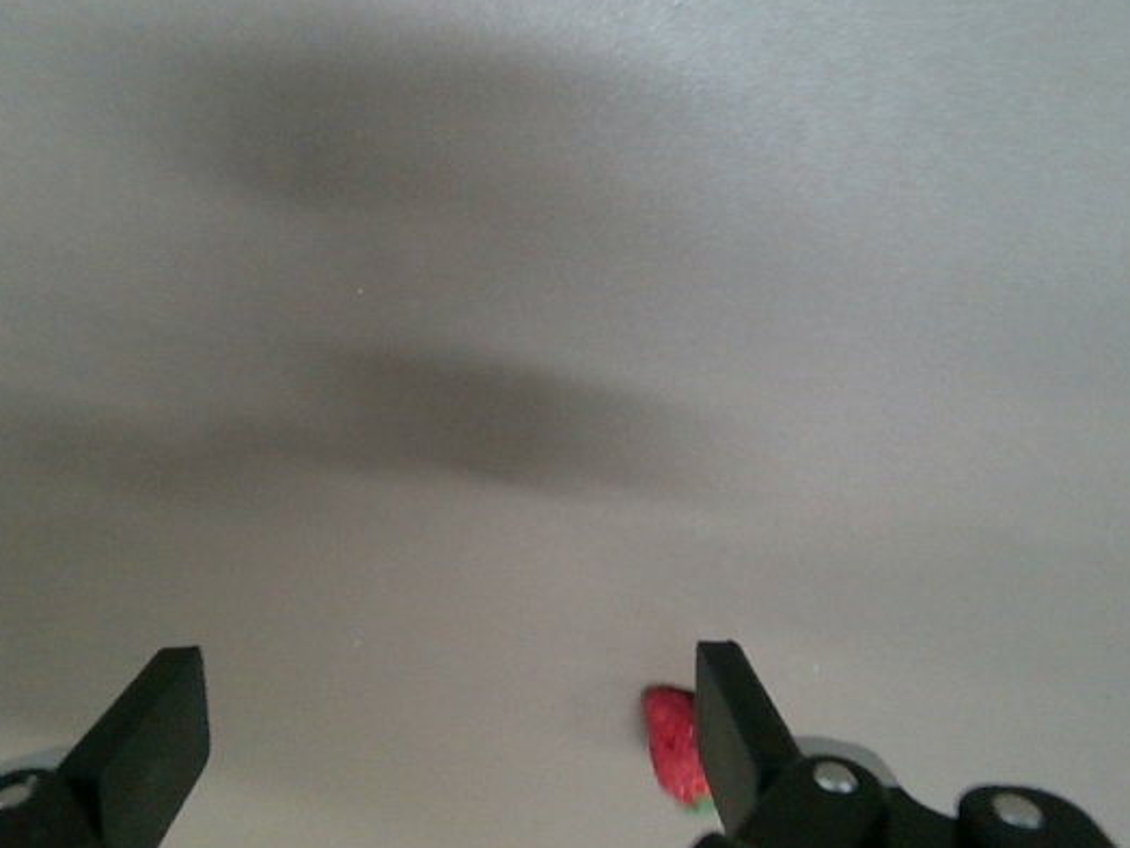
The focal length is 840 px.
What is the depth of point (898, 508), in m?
0.244
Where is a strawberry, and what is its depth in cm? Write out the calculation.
Position in the image: (667, 704)
Edge pixels: (665, 686), (686, 805)
Apparent size = √((686 - 665)² + (805 - 686)²) = 121 px
Actual size ≈ 4.0 cm
Depth = focal length · actual size / apparent size = 840 · 4.0 / 121 = 27.8 cm
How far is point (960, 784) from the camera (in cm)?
28.3
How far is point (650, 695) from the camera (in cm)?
27.2
